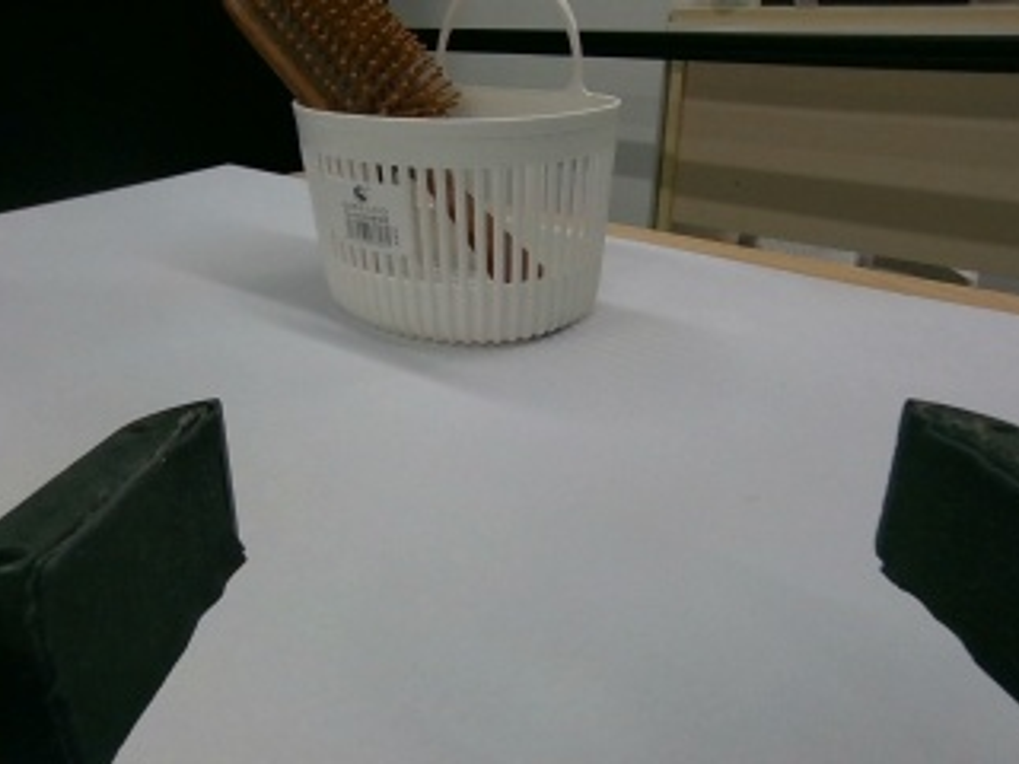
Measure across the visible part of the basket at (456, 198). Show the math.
Real size ≈ 14.3 cm
Edge pixels: (327, 256), (614, 142)
Size in the image = √((614 − 327)² + (256 − 142)²) = 309 px
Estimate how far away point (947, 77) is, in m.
1.133
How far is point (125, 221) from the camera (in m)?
0.519
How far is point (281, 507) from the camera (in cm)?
22.2
